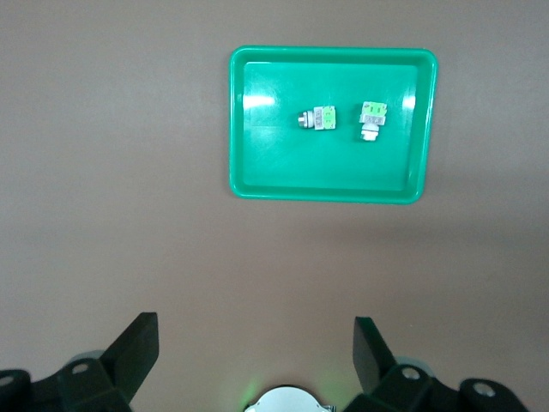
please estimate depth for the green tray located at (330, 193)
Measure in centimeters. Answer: 59.8 cm
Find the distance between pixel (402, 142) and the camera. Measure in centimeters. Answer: 58.2 cm
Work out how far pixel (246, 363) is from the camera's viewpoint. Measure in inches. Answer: 27.4 in
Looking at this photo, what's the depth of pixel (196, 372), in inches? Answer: 27.8 in
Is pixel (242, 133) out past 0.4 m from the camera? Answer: yes
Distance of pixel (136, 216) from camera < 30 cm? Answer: no
